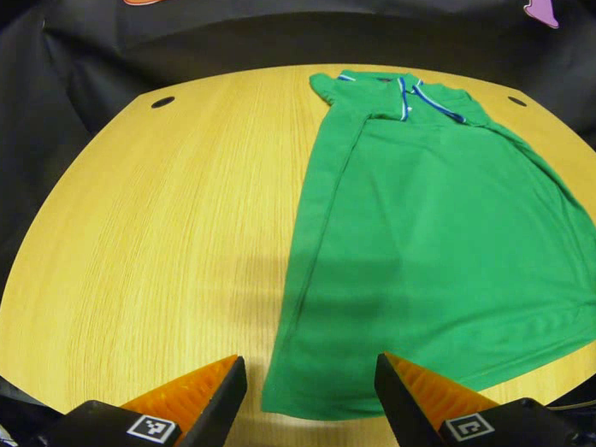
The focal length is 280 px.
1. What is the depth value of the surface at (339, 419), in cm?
Maybe 12.0 cm.
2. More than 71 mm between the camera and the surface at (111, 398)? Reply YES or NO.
YES
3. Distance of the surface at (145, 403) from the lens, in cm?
Maybe 7.4 cm.
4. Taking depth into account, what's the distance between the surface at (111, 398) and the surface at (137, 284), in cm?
About 11.0 cm apart.
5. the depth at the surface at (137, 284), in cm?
Close to 19.0 cm.
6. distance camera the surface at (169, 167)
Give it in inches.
11.6 in from the camera.
